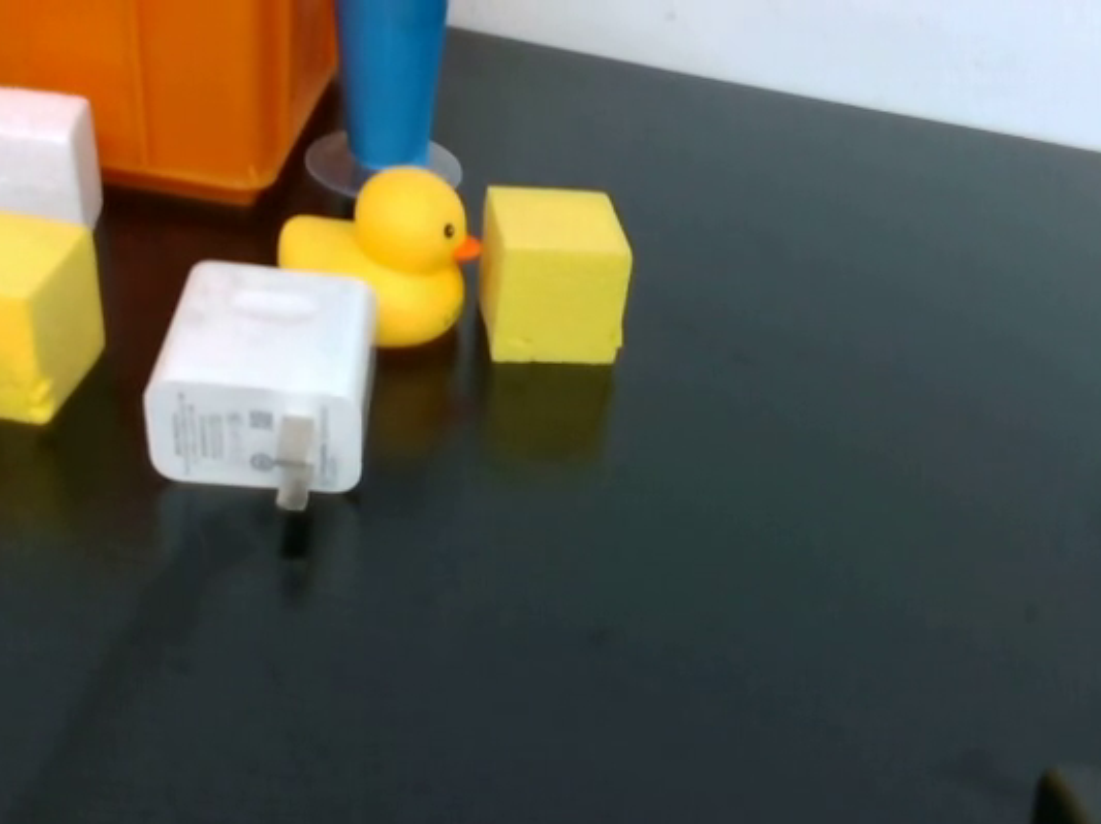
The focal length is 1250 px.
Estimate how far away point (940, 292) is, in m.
0.459
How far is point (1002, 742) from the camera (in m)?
0.301
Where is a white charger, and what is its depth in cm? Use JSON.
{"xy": [257, 403], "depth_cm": 29.7}
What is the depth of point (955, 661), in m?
0.318
